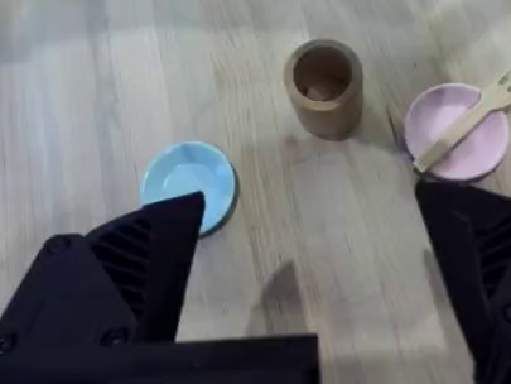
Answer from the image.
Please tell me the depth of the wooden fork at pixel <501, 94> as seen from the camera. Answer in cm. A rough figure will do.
About 36 cm from the camera.
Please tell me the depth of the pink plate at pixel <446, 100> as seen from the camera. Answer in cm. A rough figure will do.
About 37 cm from the camera.
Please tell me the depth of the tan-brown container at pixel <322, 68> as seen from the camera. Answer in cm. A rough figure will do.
About 36 cm from the camera.
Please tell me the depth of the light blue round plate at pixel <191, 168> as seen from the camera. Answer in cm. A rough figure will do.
About 39 cm from the camera.
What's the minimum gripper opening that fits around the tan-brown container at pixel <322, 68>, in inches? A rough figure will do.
That'd be about 2 in.
